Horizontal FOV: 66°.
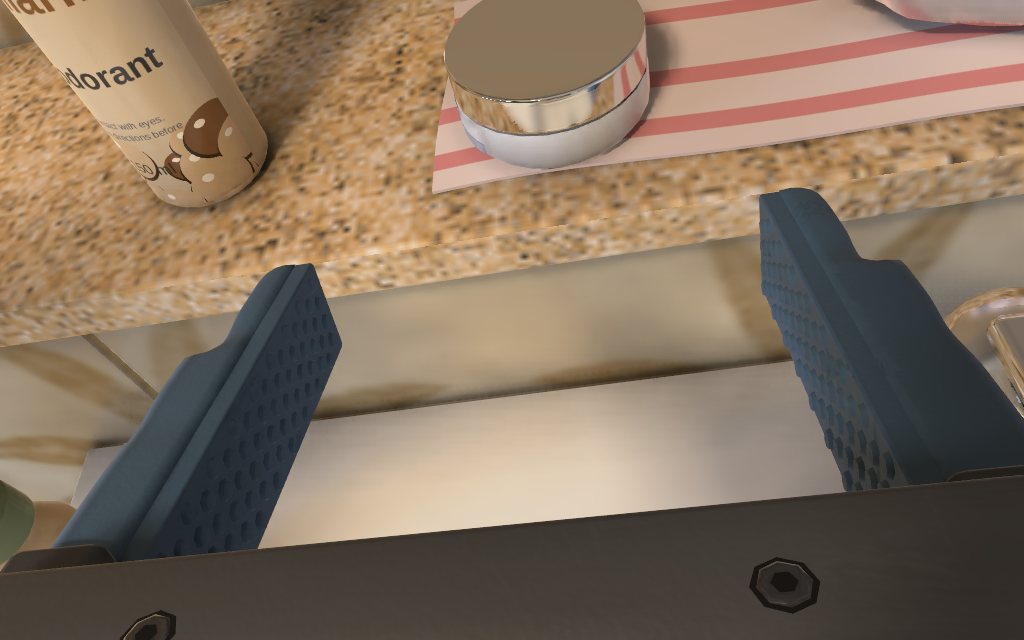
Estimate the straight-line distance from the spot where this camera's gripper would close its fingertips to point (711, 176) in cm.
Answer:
12.5

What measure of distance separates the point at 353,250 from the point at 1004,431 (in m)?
0.217

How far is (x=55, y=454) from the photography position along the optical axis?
413mm

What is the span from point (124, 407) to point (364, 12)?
0.216 m

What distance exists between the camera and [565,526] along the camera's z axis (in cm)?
6.6

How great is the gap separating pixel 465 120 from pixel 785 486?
19.2cm

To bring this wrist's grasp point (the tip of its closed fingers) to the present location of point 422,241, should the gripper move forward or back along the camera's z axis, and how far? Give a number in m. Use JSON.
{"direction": "forward", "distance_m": 0.113}

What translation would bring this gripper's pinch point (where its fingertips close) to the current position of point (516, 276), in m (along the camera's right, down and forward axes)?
(-0.003, -0.008, 0.152)

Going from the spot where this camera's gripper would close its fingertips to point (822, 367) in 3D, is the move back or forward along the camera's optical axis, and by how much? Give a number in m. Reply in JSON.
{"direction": "back", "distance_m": 0.045}

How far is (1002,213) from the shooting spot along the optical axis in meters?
0.283

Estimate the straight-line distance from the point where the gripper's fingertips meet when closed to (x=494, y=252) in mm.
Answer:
117

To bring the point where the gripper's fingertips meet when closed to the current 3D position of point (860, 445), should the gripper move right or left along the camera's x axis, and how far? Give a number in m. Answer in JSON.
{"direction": "right", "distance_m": 0.037}

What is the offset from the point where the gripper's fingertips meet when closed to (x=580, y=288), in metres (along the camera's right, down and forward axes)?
(0.022, -0.004, 0.159)

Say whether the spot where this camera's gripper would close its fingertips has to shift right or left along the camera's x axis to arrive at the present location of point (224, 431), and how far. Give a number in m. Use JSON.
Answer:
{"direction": "left", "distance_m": 0.046}

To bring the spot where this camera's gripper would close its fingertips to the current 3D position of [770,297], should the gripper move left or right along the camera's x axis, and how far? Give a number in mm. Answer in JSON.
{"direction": "right", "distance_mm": 41}

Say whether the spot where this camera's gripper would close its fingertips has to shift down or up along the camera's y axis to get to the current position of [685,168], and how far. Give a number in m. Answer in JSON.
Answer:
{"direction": "up", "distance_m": 0.041}

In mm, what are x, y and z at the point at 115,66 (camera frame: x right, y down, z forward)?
(-123, -79, 246)

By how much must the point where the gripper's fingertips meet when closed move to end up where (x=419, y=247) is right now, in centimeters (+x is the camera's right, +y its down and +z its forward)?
(-3.6, -1.6, 11.3)

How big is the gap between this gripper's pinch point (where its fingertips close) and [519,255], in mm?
118

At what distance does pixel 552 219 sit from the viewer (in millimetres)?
259
